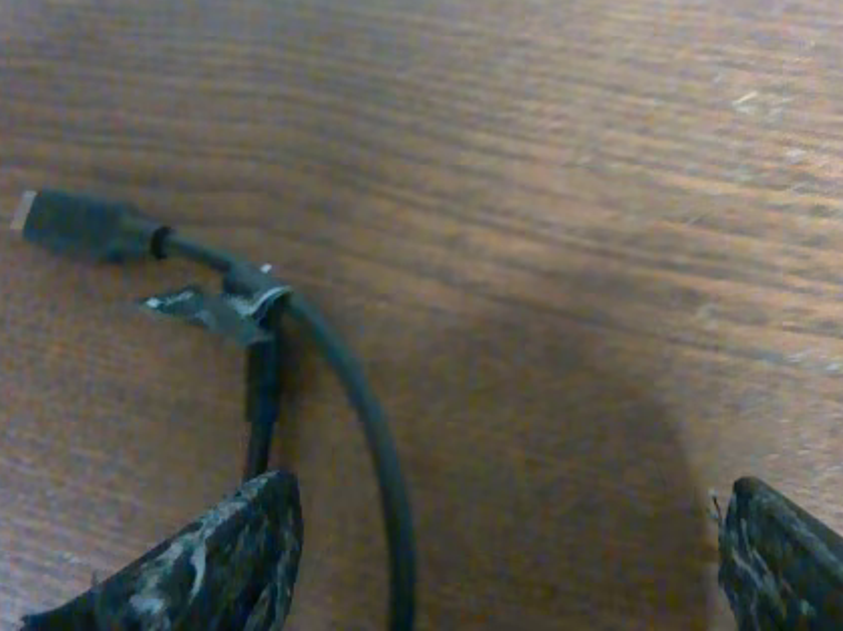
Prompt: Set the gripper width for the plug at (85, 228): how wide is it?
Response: Approximately 0.014 meters.

